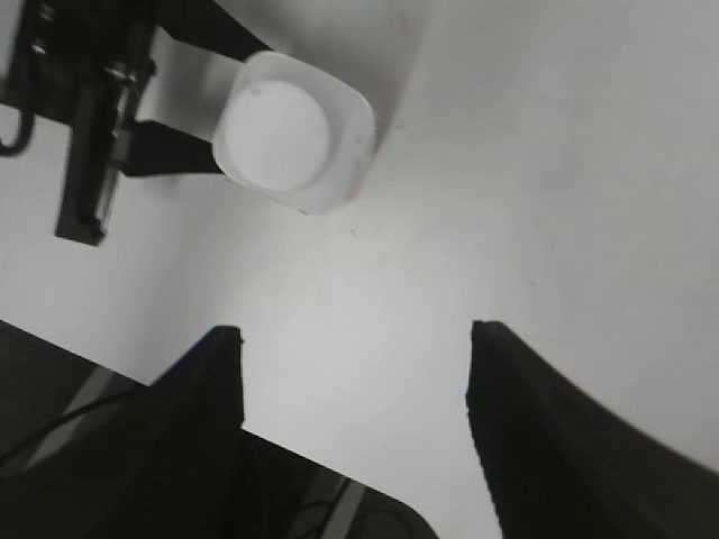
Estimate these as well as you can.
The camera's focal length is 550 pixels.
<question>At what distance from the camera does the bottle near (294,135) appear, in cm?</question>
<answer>19.5 cm.</answer>
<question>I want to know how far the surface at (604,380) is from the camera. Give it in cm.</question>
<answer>32.4 cm.</answer>
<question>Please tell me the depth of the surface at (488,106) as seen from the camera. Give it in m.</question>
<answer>0.305 m.</answer>
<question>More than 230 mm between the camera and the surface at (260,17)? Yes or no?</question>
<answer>Yes.</answer>
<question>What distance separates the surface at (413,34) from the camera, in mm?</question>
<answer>302 mm.</answer>
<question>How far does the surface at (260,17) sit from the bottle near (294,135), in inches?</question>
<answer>5.8 in.</answer>
